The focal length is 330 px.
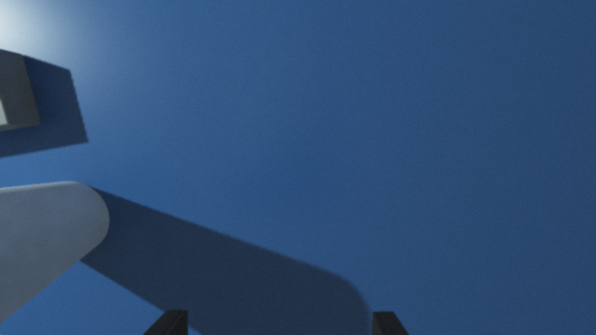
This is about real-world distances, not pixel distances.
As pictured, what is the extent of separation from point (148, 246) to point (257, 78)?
140 millimetres

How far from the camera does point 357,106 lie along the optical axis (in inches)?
8.50

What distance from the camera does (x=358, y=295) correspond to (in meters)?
0.234

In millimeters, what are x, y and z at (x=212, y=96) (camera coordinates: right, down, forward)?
(-56, -47, 216)

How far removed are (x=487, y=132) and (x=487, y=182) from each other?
0.034 m

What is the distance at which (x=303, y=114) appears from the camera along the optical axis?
21.7cm

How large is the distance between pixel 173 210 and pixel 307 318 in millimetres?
123

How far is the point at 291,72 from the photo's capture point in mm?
213

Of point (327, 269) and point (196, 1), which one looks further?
point (327, 269)

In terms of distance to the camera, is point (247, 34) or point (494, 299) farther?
point (494, 299)

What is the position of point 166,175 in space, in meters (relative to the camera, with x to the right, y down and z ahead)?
(-0.090, 0.005, 0.224)

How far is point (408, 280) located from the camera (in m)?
0.232

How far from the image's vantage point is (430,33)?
0.209m

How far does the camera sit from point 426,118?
0.216m

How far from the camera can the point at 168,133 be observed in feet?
0.721

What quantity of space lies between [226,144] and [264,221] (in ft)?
0.195
